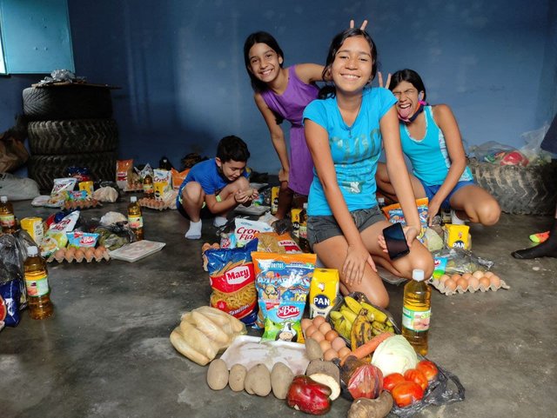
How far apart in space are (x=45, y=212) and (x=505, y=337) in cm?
400

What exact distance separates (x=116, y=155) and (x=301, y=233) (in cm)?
367

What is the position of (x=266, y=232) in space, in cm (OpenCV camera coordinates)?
(-7, 15, 282)

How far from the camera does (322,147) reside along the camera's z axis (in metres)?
2.15

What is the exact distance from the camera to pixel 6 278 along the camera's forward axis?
218 cm

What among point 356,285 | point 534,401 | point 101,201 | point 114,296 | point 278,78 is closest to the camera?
point 534,401

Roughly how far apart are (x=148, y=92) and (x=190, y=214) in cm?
321

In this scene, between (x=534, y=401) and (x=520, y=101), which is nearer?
(x=534, y=401)

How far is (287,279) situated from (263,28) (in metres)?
4.40

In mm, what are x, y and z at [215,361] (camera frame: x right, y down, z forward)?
(-233, 561, 1665)

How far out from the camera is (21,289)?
2223 mm

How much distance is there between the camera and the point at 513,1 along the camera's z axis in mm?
4504

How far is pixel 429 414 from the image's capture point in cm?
149

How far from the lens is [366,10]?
5105 mm

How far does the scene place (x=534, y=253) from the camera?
2.88 metres

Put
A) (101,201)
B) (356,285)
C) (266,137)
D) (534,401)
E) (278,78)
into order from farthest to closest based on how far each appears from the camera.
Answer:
(266,137)
(101,201)
(278,78)
(356,285)
(534,401)

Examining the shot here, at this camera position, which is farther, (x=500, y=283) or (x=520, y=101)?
(x=520, y=101)

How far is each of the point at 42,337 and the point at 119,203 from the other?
278 centimetres

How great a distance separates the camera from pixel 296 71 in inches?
117

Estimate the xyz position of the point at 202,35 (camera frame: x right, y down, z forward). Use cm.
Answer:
(-96, -221, 572)

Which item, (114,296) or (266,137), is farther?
(266,137)

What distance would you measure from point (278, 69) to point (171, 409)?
2.10m

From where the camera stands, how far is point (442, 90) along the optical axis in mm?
4926
